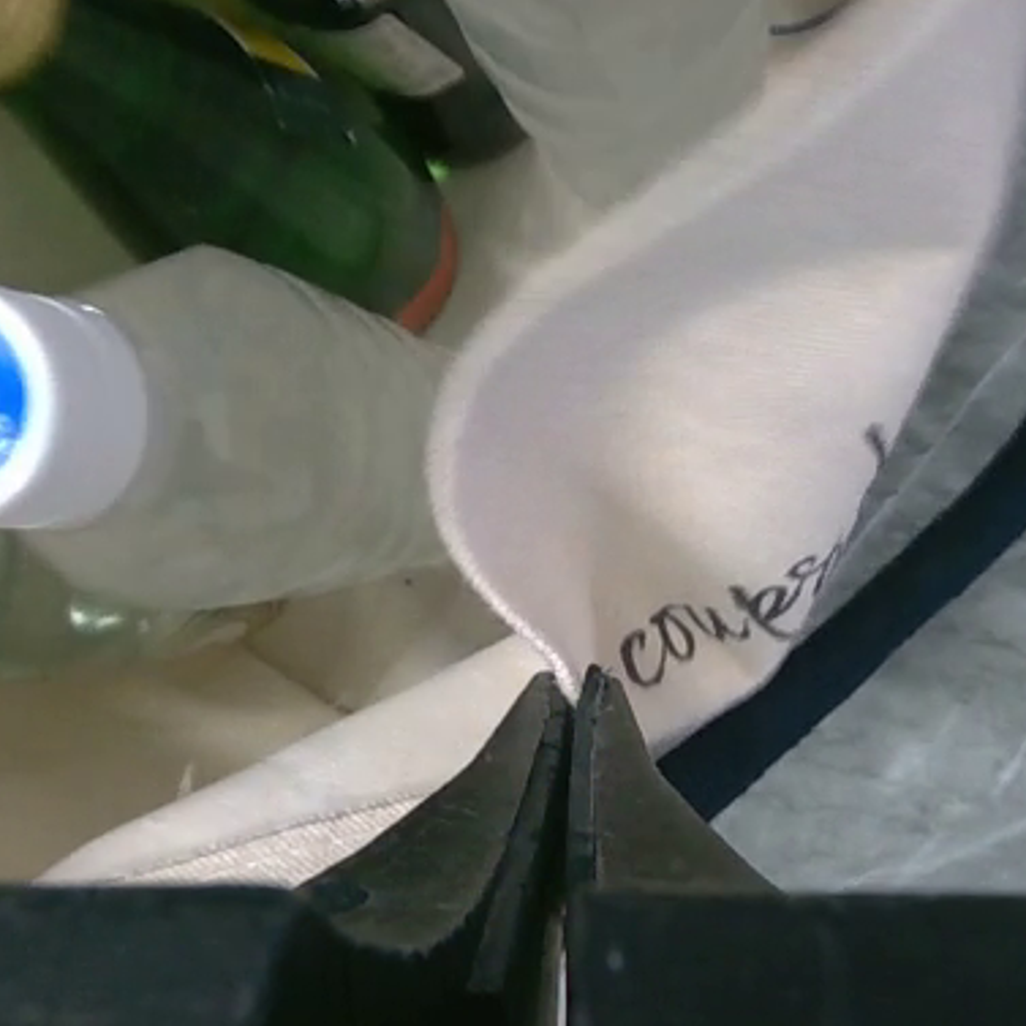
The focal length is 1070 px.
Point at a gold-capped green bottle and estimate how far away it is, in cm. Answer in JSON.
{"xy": [197, 131], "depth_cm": 20.2}
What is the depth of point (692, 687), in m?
0.146
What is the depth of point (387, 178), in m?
0.255
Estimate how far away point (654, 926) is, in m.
0.033
